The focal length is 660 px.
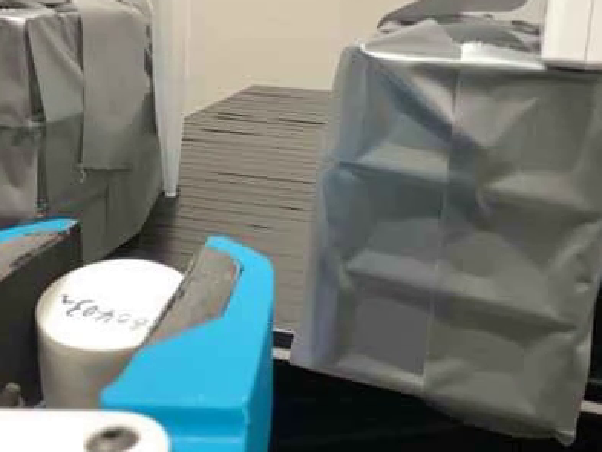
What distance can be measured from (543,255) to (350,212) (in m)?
0.058

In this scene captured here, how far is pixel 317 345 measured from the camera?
22.6 centimetres

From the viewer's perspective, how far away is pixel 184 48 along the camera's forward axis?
8.13 inches

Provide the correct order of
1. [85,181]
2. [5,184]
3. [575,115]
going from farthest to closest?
[85,181], [5,184], [575,115]

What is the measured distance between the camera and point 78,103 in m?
0.278

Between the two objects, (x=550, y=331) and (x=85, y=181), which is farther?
(x=85, y=181)

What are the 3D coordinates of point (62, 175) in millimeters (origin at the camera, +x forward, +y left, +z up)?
(275, 96, 21)

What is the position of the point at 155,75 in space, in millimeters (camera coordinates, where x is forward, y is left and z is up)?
(205, 44, 46)

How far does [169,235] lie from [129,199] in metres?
0.031

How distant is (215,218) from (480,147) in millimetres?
213

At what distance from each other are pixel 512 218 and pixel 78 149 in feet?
0.594

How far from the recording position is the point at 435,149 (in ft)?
0.617

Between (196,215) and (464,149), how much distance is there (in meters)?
0.219

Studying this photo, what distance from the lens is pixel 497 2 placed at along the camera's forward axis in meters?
0.237

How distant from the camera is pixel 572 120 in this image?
174 mm

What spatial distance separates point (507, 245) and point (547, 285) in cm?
1.7

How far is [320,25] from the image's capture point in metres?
0.774

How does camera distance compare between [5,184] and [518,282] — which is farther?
[5,184]

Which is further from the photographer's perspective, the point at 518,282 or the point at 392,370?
the point at 392,370

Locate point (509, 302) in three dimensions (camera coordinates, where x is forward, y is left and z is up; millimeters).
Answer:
(200, -63, -23)

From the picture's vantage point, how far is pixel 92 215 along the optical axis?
0.985 ft

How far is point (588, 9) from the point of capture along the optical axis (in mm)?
159

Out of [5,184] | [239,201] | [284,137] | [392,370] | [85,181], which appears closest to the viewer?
[392,370]
